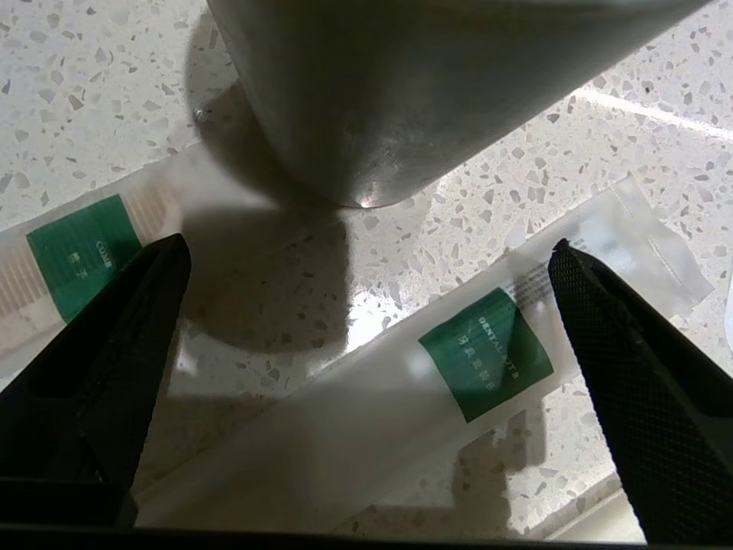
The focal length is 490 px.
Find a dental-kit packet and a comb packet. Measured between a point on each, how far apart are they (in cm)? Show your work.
Dental-kit packet: pixel (486, 351), depth ≈ 13.2 cm
Comb packet: pixel (82, 257), depth ≈ 14.0 cm
Difference in the image plane ≈ 11.5 cm
Depth difference = 14.0 - 13.2 = 0.8 cm
Straight-line distance = √(difference in the image plane² + depth difference²) = √(11.5² + 0.8²) = 11.5 cm
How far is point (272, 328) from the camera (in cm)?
14.3
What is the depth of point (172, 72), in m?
0.148
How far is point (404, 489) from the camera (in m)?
0.140
